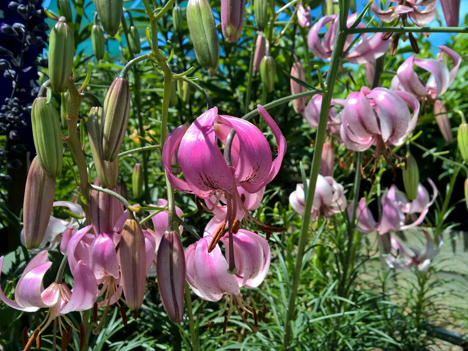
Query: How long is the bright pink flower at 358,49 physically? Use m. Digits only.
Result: 0.053
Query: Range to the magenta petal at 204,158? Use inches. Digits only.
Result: 6.9
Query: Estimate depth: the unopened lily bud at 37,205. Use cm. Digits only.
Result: 21.1
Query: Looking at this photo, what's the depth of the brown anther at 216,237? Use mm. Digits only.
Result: 199
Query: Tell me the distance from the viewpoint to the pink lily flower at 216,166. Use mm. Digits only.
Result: 178
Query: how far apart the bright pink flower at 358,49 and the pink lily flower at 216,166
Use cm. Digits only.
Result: 19.0
